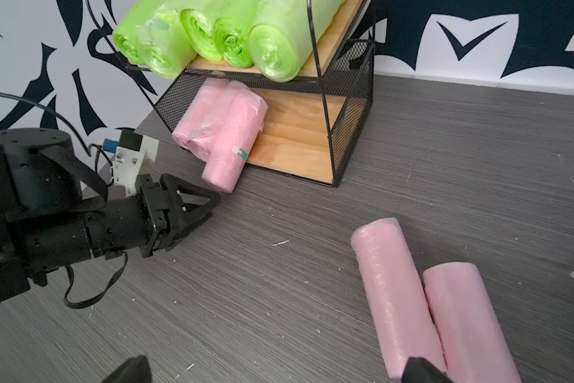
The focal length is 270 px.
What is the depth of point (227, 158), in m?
0.40
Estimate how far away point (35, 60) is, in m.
0.47
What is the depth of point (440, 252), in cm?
30.5
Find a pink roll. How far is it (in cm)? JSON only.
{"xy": [407, 335], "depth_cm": 23.6}
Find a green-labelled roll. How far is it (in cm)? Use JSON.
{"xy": [280, 39], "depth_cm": 22.1}
